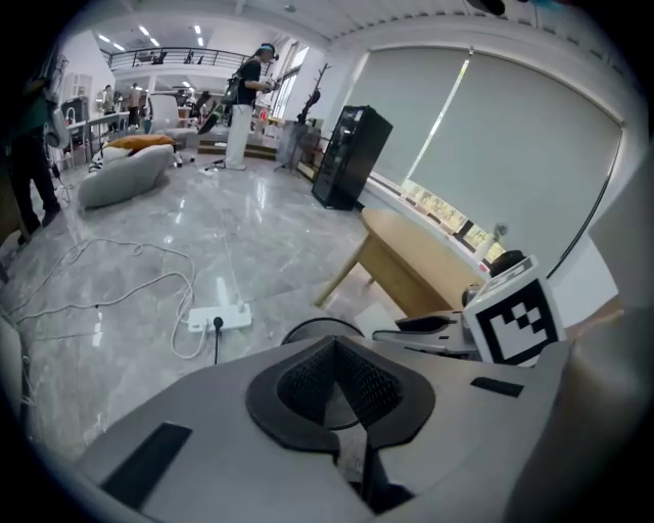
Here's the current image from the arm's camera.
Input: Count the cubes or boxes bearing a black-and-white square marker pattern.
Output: There is one box with a black-and-white marker pattern.
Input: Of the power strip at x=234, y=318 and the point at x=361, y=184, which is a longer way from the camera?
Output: the point at x=361, y=184
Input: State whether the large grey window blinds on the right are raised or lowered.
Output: Lowered
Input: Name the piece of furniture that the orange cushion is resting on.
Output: The orange cushion is on the rounded light grey sofa.
